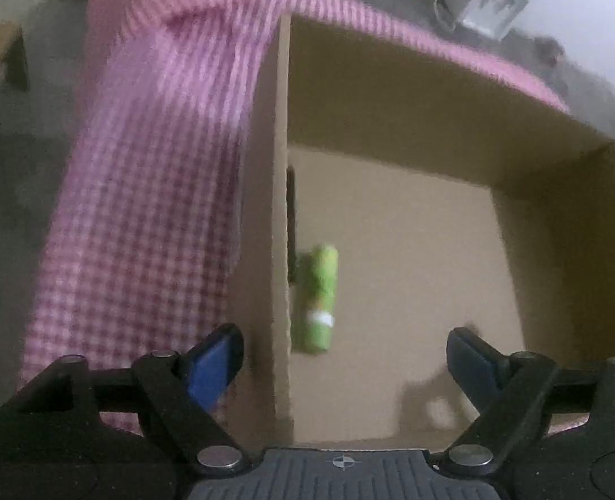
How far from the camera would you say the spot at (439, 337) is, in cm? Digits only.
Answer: 26.9
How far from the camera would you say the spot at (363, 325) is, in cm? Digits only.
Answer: 25.5
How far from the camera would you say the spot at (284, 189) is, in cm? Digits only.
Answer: 15.1
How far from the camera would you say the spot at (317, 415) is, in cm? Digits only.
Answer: 22.3
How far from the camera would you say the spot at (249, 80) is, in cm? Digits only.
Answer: 30.7
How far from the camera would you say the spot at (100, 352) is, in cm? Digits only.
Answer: 19.8
